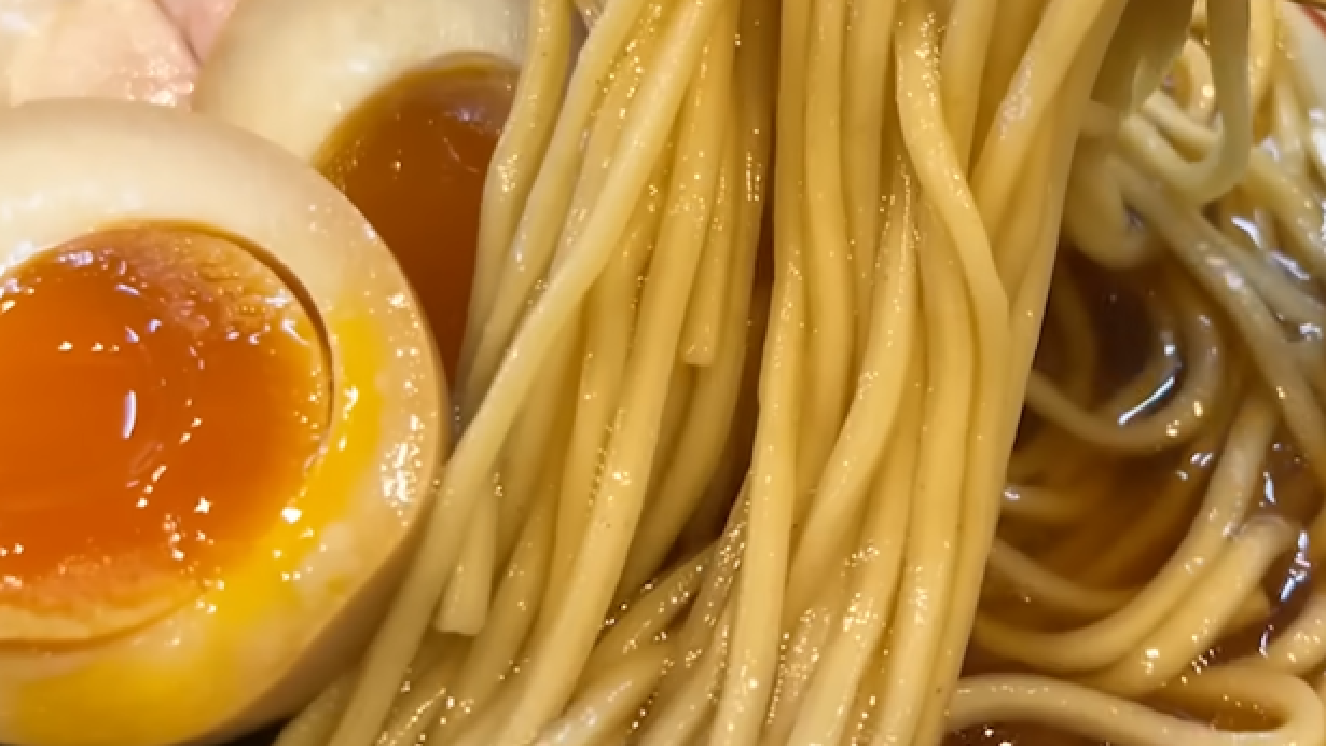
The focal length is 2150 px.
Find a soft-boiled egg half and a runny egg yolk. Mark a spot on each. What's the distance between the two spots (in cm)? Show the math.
Soft-boiled egg half: pixel (387, 85), depth ≈ 18.6 cm
Runny egg yolk: pixel (425, 177), depth ≈ 18.6 cm
Offset across the image ≈ 0.9 cm
Depth offset = 18.6 - 18.6 = 0.0 cm
Straight-line distance = √(offset across the image² + depth offset²) = √(0.9² + 0.0²) = 0.9 cm
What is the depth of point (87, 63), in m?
0.208
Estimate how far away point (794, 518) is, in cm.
17.1
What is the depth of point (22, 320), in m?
0.161
